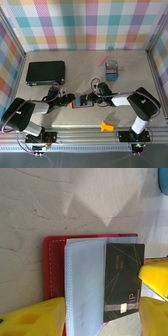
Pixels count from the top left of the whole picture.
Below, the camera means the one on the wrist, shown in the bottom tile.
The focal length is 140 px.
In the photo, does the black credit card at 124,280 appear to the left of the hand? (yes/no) no
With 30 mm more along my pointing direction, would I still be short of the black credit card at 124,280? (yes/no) yes
